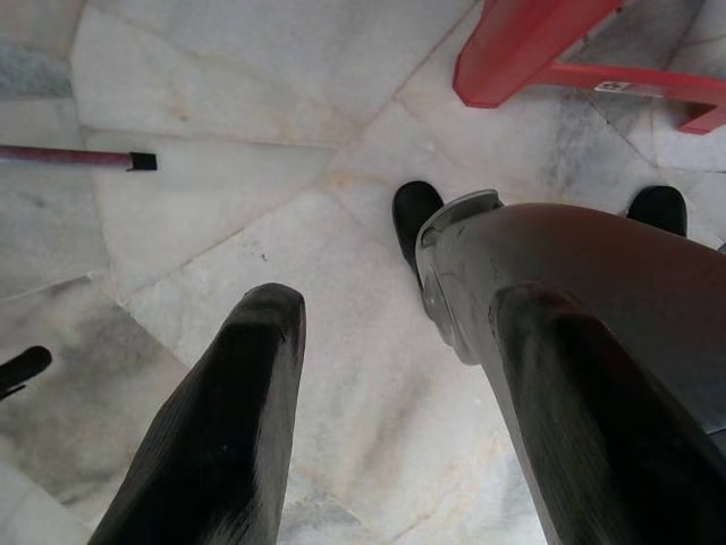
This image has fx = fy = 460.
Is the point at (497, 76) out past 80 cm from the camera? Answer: No
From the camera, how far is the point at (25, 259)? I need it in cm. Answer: Roughly 63.1 cm.
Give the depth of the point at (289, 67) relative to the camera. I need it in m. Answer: Roughly 0.588 m.
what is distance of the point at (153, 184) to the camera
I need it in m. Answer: Maybe 0.611 m.
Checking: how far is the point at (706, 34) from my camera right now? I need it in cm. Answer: Roughly 57.0 cm.
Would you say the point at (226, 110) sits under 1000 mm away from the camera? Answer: Yes
